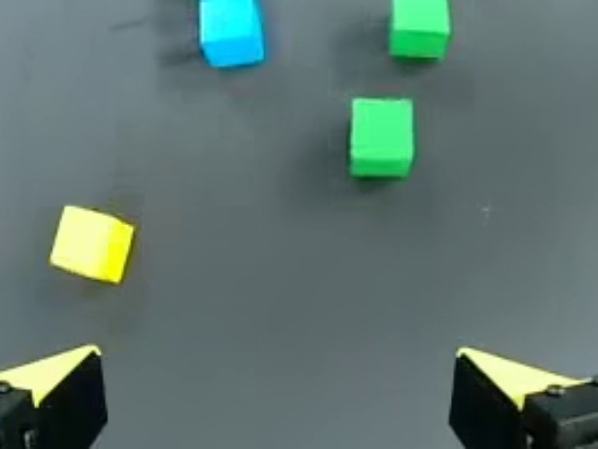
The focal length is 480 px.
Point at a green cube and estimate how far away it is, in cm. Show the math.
Position in the image: (383, 136)
Edge pixels: (351, 138), (413, 138)
Size in pixels = 413 − 351 = 62 px
True size ≈ 3.0 cm
Depth = focal length × true size / size in pixels = 480 × 3.0 / 62 = 23.2 cm
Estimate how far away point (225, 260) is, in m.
0.250
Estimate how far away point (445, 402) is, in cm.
21.7
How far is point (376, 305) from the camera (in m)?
0.235
